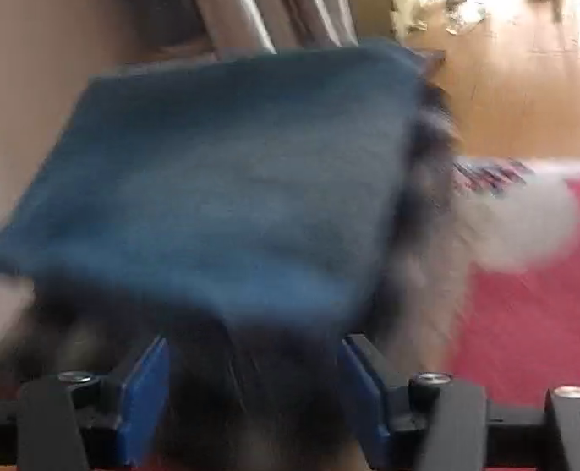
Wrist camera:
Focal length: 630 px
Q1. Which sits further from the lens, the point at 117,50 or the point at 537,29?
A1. The point at 537,29.

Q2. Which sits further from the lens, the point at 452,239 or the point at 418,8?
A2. The point at 418,8.

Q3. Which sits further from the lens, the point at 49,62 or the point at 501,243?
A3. The point at 49,62.

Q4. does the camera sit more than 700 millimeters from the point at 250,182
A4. No.

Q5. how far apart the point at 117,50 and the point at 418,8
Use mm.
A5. 911 millimeters.

